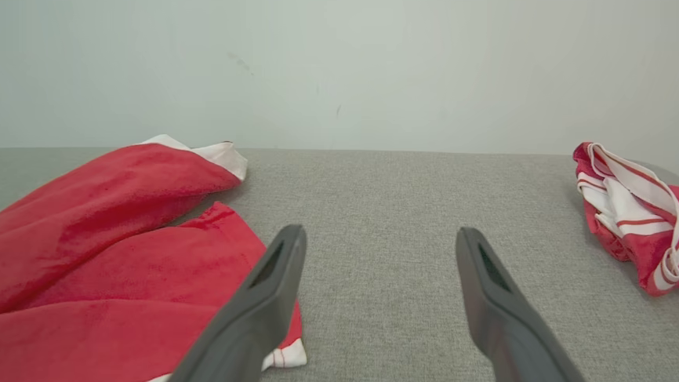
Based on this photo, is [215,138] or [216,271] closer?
[216,271]

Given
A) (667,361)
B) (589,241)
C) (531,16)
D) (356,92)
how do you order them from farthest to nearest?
(356,92)
(531,16)
(589,241)
(667,361)

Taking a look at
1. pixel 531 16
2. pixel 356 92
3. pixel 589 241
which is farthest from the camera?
pixel 356 92

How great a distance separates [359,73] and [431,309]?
0.48 meters

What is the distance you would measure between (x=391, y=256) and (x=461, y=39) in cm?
44.3

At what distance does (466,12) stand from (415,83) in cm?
13.0

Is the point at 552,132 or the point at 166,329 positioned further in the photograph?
the point at 552,132

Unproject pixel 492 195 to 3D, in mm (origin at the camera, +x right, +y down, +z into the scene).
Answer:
(142, 5, 349)

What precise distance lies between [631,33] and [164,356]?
2.289 ft

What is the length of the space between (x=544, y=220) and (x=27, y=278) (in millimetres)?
355

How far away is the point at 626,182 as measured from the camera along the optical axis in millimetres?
284

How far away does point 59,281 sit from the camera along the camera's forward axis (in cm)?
24.4

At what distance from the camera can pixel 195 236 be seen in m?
0.28

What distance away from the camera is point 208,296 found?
245 mm

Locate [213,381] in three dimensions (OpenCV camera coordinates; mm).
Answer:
(-21, 32, 67)

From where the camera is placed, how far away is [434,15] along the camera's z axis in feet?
1.88

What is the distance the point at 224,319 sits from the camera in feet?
0.26

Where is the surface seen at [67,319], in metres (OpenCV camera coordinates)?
(-0.145, 0.069, 0.222)

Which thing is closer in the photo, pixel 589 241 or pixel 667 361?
pixel 667 361

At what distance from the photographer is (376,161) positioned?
430 mm

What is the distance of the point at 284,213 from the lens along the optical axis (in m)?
0.33

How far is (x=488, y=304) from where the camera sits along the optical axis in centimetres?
7.8

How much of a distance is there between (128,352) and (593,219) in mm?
327
